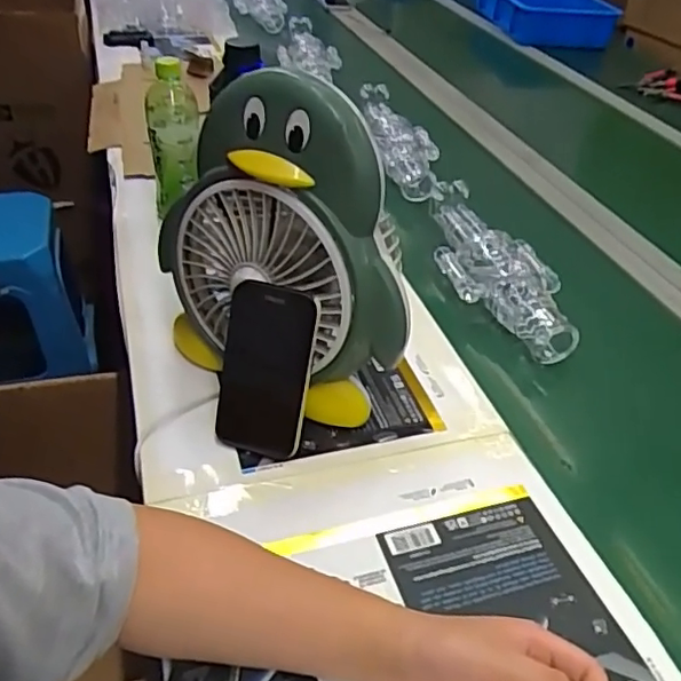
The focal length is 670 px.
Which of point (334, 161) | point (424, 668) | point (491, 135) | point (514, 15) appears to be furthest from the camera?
point (514, 15)

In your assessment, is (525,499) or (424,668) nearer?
(424,668)

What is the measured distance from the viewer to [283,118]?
20.15 inches

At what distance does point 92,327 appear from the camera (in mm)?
1620

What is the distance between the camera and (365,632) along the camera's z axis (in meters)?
0.411

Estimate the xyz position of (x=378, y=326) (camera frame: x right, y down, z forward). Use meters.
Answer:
(0.033, -0.012, 0.577)

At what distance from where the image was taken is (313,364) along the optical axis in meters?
0.586

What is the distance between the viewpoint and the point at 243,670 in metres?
0.439

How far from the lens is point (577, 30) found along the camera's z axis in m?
1.709

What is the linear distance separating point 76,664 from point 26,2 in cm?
145.2

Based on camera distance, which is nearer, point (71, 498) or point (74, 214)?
point (71, 498)

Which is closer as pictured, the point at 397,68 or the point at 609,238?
the point at 609,238

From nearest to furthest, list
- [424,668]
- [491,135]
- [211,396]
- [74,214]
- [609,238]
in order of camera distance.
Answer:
[424,668], [211,396], [609,238], [491,135], [74,214]

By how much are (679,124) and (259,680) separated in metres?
1.434

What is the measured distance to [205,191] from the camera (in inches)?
22.39

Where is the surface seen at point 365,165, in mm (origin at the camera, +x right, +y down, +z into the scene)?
(19, -134, 508)

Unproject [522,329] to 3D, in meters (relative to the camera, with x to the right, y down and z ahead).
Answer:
(0.205, -0.013, 0.754)

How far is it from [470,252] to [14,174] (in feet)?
3.920

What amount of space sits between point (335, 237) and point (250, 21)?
151.6 centimetres

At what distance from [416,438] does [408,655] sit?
0.785 feet

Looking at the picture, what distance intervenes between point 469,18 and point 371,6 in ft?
1.140

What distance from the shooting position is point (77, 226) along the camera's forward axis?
159.5 cm

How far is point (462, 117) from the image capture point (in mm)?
1304
